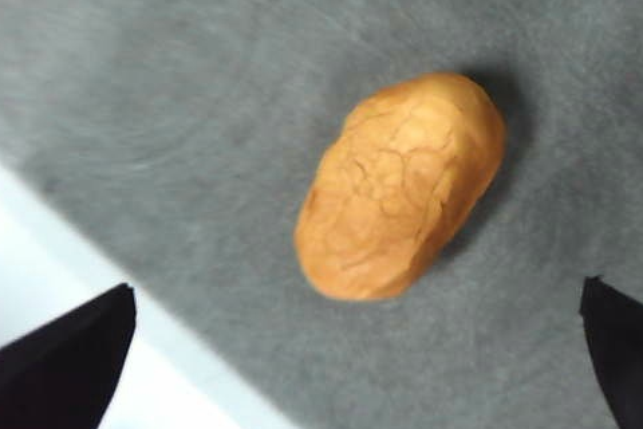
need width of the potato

approximately 52 mm

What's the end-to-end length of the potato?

approximately 87 mm

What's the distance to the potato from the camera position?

approximately 197 mm

